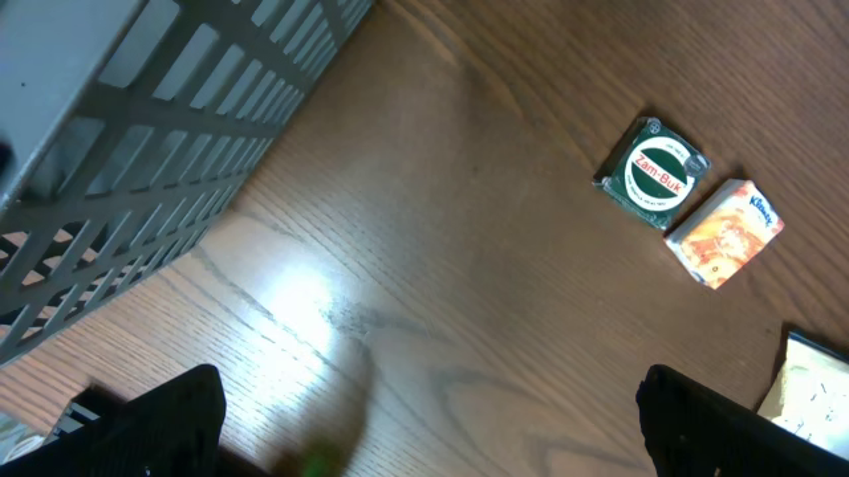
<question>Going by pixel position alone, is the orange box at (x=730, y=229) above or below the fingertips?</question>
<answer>above</answer>
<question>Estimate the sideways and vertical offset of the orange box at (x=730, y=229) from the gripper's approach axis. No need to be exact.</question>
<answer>23 centimeters right; 7 centimeters down</answer>
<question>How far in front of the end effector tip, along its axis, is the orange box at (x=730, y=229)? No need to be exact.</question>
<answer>23 centimeters</answer>
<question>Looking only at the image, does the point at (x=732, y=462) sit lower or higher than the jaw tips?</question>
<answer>lower</answer>
